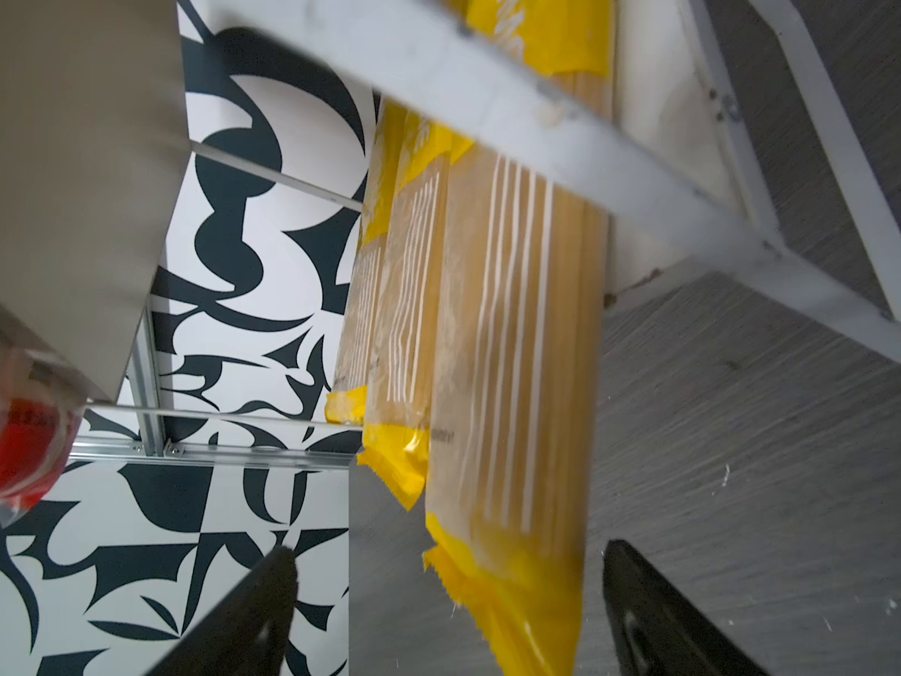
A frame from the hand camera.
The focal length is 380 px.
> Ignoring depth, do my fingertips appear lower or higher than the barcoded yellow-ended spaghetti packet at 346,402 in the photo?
Lower.
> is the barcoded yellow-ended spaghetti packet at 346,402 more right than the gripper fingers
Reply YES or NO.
NO.
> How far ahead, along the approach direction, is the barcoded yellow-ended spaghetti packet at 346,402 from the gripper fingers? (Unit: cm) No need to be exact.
Approximately 16 centimeters.
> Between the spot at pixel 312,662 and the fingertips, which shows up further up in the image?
The fingertips.
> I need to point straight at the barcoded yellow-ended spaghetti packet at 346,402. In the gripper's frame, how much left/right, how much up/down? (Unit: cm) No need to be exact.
Left by 7 centimeters / down by 7 centimeters.
